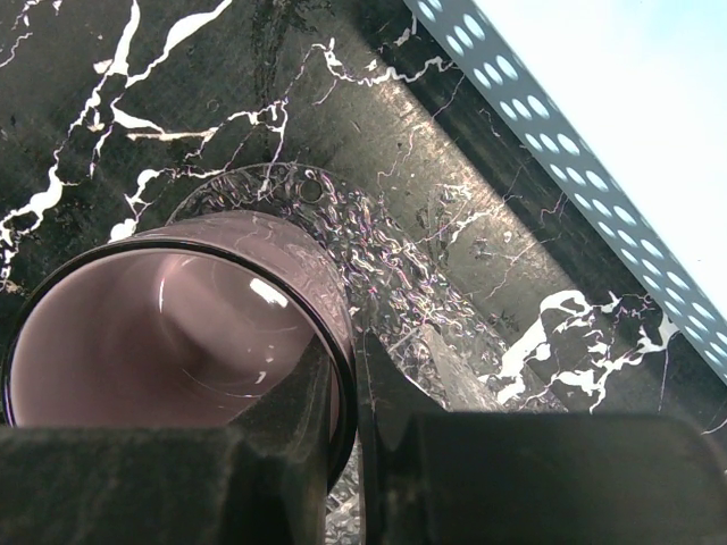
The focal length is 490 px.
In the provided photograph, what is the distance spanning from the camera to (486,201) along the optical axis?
20.8 centimetres

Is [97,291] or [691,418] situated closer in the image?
[97,291]

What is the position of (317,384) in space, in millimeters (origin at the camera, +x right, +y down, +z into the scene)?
(-9, 22, 98)

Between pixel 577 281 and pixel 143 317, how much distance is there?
0.176 metres

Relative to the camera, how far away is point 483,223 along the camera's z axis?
21.0 cm

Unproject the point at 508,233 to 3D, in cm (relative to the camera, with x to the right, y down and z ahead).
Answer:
(6.2, -1.7, 21.1)

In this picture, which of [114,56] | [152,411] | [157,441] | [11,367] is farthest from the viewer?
[114,56]

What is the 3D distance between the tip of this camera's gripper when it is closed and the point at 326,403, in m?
0.056

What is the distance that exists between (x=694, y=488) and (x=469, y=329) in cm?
19.2

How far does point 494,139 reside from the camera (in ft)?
0.662

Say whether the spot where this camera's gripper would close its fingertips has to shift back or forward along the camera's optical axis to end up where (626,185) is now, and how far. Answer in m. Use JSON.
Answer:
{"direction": "back", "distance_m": 0.025}

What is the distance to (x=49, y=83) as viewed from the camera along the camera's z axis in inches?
7.55

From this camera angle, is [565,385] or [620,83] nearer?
[620,83]

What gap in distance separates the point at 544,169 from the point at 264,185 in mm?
113

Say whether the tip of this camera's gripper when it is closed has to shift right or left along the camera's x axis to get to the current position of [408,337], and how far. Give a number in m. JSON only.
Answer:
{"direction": "right", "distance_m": 0.031}

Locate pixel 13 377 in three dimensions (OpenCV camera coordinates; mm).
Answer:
(-87, 26, 119)

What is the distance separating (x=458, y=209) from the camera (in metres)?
0.208

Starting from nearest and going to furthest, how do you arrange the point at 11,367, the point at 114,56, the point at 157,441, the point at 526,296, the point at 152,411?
the point at 157,441 < the point at 11,367 < the point at 152,411 < the point at 114,56 < the point at 526,296

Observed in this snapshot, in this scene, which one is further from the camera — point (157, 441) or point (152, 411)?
point (152, 411)

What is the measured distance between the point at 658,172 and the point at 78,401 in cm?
22.7

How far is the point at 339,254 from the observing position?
0.693 feet

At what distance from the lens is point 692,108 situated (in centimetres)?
19.8

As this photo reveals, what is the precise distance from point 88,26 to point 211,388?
14.7 cm

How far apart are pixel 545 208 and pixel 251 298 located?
12.7cm

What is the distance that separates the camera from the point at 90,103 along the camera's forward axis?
194 mm

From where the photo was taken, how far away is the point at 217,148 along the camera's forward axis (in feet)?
0.655

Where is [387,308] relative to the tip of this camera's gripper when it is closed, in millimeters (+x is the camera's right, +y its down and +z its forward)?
(22, -3, 69)
